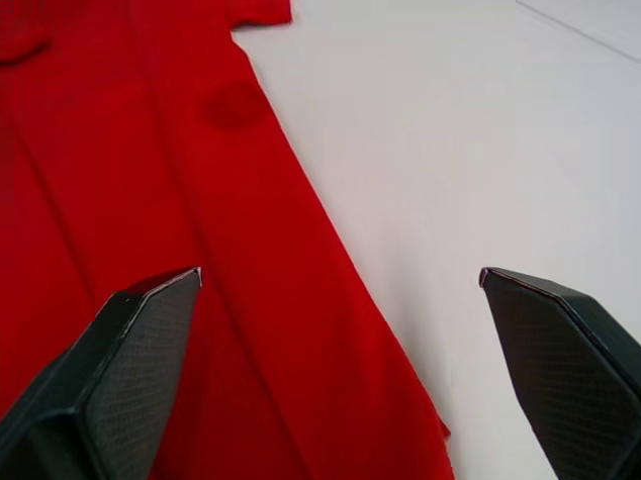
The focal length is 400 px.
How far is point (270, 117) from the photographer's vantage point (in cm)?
20.8

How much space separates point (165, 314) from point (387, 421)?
0.261 feet

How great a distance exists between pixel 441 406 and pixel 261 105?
166 mm

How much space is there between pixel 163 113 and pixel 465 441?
0.670ft

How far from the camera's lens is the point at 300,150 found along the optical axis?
0.669 ft

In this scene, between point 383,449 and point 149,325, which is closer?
point 149,325

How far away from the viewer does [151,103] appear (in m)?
0.220

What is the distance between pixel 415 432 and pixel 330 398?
0.090 ft

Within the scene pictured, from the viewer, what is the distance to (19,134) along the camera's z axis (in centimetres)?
21.3

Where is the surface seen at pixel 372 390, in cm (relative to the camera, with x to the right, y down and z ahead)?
(1.7, 4.8, 12.8)

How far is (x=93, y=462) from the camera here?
5.6cm

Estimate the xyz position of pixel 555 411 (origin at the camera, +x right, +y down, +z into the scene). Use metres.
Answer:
(0.042, 0.031, 0.072)

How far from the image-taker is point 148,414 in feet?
0.229

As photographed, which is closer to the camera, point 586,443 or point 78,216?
point 586,443

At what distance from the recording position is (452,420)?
0.126 meters

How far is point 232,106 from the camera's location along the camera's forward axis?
213 millimetres

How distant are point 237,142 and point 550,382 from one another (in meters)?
0.167

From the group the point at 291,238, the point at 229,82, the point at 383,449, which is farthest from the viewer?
the point at 229,82

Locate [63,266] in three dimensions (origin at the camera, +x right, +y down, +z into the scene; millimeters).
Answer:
(-105, 11, 164)

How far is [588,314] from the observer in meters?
0.068

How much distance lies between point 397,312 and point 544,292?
0.254ft

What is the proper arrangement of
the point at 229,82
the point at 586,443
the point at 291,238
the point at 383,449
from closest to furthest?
the point at 586,443 < the point at 383,449 < the point at 291,238 < the point at 229,82

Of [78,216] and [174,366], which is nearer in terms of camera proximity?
[174,366]
